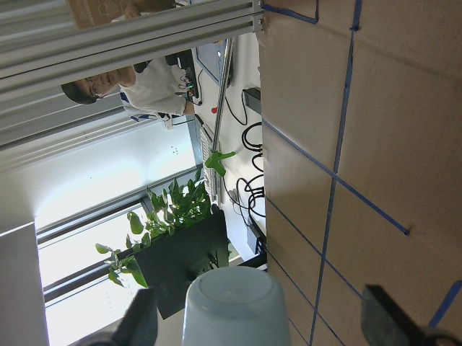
I need to point straight at the white cup. How much left/right, how much up/down in inches?

left by 0.4; down by 0.9

What's the distance to the white cup from the camera position in inches? Number only.

7.7

